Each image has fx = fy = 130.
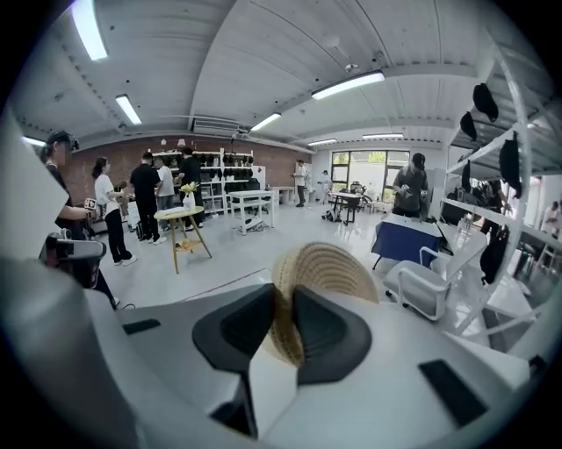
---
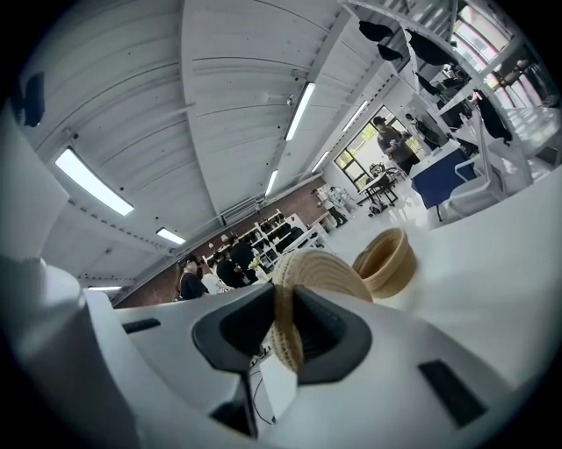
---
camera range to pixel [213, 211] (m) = 3.85
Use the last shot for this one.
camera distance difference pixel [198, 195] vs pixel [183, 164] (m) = 0.95
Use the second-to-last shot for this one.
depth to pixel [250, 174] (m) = 4.23
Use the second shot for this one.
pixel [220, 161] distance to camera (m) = 2.36
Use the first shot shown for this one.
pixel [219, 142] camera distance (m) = 3.65
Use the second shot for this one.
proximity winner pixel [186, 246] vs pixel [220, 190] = pixel [220, 190]
